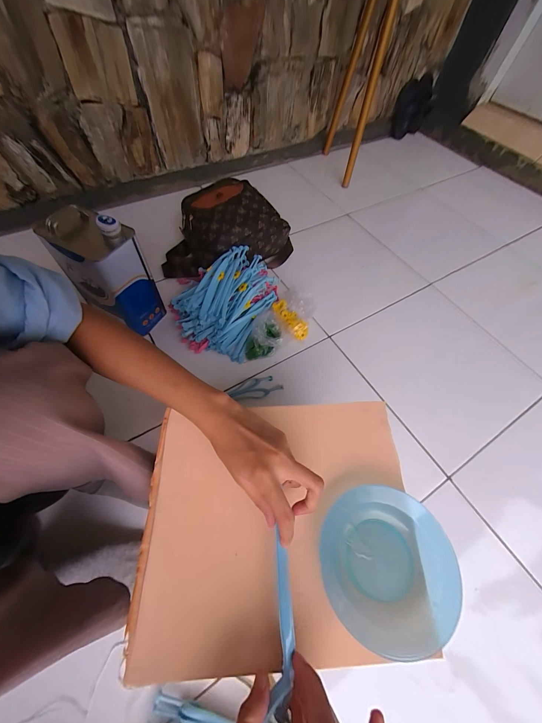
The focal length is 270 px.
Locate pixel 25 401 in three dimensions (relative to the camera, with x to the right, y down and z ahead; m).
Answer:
(-0.177, 0.028, 0.192)

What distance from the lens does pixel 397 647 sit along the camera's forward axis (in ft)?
0.792

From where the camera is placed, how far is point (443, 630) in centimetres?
24.6

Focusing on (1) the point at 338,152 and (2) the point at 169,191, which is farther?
(1) the point at 338,152

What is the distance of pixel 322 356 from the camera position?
70.3 cm

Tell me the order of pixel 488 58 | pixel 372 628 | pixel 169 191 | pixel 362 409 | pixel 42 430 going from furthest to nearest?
1. pixel 488 58
2. pixel 169 191
3. pixel 362 409
4. pixel 372 628
5. pixel 42 430

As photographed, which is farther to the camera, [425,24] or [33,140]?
[425,24]

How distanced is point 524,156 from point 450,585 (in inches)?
59.08

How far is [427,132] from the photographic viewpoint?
48.60 inches

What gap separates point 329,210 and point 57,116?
0.941 meters

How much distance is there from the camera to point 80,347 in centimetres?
28.1

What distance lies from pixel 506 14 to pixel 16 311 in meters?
1.671

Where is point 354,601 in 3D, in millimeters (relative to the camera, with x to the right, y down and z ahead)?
(78, 224, 261)

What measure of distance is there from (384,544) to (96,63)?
1125 mm

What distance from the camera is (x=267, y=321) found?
670 mm

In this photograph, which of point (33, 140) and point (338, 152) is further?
point (338, 152)

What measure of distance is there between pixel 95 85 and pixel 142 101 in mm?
110

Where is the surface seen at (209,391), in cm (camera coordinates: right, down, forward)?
(-6.9, 3.3, 29.7)

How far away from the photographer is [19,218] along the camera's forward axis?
2.472 ft

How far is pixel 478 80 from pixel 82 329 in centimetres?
164.4

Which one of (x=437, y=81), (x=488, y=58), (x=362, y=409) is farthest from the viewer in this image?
(x=437, y=81)

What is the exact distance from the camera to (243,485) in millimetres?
269

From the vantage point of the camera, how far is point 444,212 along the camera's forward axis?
128.2 centimetres
